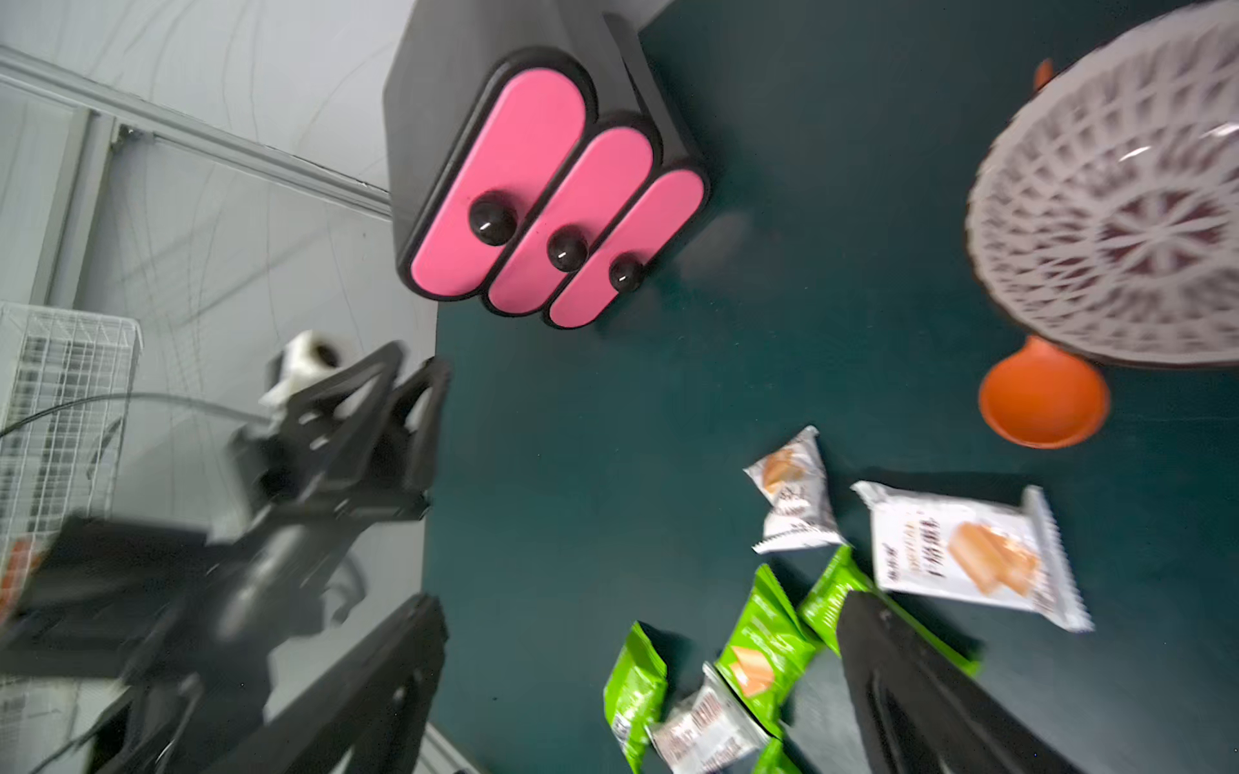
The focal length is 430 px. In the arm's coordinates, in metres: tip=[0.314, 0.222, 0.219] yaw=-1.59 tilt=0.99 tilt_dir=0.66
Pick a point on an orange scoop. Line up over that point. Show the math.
Orange scoop: at (1043, 401)
Where the gripper would land: (884, 550)
Offset right in the picture ≈ 0.074 m
Offset up in the picture ≈ 0.066 m
Picture right, in the arm's axes = (cos(yaw), sin(yaw)) = (cos(-1.59), sin(-1.59)) = (-0.019, -1.000)
Picture up, in the arm's axes = (-sin(yaw), cos(yaw)) = (1.000, -0.019)
Move = offset right · picture right + offset up · picture up = 0.074 · (-0.019, -1.000) + 0.066 · (1.000, -0.019) = (0.065, -0.075) m
Target = tip + move = (0.314, 0.222) + (0.065, -0.075) = (0.379, 0.147) m
Distance to move = √(0.065² + (-0.075)²) = 0.099 m
Lined up to begin with (within 0.02 m)? 0.099 ≥ 0.02, so no
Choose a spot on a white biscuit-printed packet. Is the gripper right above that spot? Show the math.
White biscuit-printed packet: at (789, 474)
Where the gripper would land: (884, 550)
Offset right in the picture ≈ -0.041 m
Offset up in the picture ≈ 0.037 m
Picture right, in the arm's axes = (cos(yaw), sin(yaw)) = (cos(-1.59), sin(-1.59)) = (-0.019, -1.000)
Picture up, in the arm's axes = (-sin(yaw), cos(yaw)) = (1.000, -0.019)
Move = offset right · picture right + offset up · picture up = -0.041 · (-0.019, -1.000) + 0.037 · (1.000, -0.019) = (0.038, 0.040) m
Target = tip + move = (0.314, 0.222) + (0.038, 0.040) = (0.352, 0.262) m
Distance to move = √(0.038² + 0.040²) = 0.055 m
Lined up (within 0.02 m)? 0.055 ≥ 0.02, so no
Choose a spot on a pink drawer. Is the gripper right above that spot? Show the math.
Pink drawer: at (608, 173)
Where the gripper would land: (884, 550)
Offset right in the picture ≈ -0.121 m
Offset up in the picture ≈ 0.230 m
Picture right, in the arm's axes = (cos(yaw), sin(yaw)) = (cos(-1.59), sin(-1.59)) = (-0.019, -1.000)
Picture up, in the arm's axes = (-sin(yaw), cos(yaw)) = (1.000, -0.019)
Move = offset right · picture right + offset up · picture up = -0.121 · (-0.019, -1.000) + 0.230 · (1.000, -0.019) = (0.232, 0.117) m
Target = tip + move = (0.314, 0.222) + (0.232, 0.117) = (0.546, 0.339) m
Distance to move = √(0.232² + 0.117²) = 0.260 m
Lined up (within 0.02 m)? 0.260 ≥ 0.02, so no
